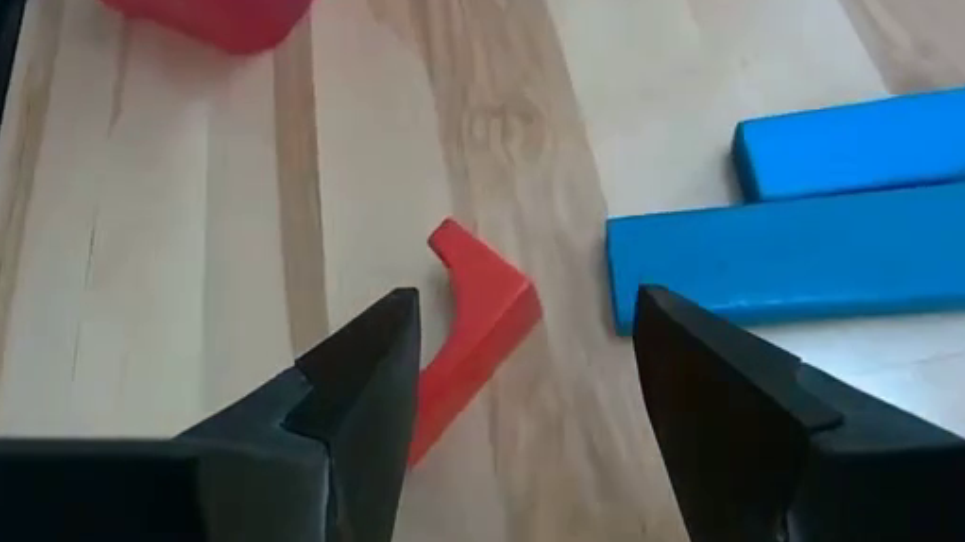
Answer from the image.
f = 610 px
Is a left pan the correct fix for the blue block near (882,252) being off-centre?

no

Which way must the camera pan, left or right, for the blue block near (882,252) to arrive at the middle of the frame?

right

